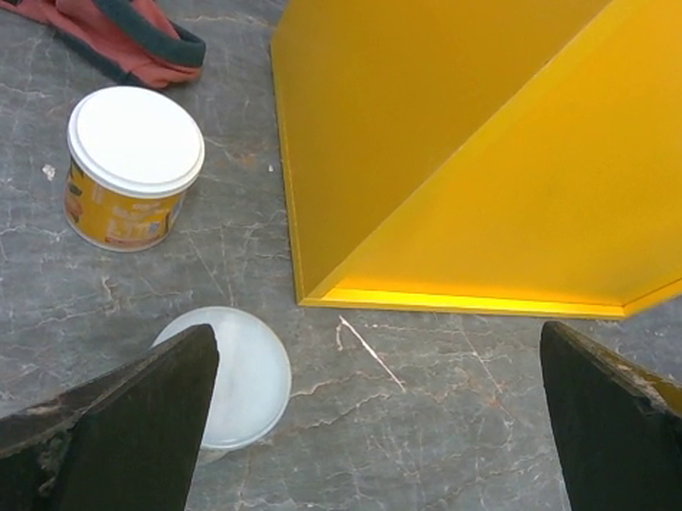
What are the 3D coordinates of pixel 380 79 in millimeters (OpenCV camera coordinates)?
(22, -96, 306)

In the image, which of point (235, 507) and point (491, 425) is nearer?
point (235, 507)

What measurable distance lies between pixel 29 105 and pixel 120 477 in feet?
1.086

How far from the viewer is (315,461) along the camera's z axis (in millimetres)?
338

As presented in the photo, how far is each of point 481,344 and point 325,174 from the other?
18.9 centimetres

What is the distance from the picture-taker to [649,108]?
9.33 inches

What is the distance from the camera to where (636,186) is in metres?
0.303

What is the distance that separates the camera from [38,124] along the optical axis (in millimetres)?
357

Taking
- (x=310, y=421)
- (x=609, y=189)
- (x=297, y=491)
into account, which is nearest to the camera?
(x=609, y=189)

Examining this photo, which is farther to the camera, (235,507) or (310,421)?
(310,421)

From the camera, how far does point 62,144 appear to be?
1.176 feet

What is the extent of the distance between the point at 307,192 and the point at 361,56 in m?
0.098

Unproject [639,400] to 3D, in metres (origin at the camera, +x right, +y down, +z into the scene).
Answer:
(0.049, 0.024, 0.087)

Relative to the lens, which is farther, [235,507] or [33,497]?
[235,507]

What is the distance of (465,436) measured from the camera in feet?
1.289

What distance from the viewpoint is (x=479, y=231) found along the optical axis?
33.1 cm

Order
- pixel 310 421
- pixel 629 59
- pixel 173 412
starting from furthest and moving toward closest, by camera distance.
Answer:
pixel 310 421 → pixel 629 59 → pixel 173 412

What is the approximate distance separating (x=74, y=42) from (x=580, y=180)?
0.332 meters

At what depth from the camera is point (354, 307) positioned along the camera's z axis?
1.310ft

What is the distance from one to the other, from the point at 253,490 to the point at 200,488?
0.030 m

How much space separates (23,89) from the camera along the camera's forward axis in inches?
14.30

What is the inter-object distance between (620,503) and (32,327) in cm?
29.8

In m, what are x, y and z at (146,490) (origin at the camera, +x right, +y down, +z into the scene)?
(-0.037, 0.044, 0.108)
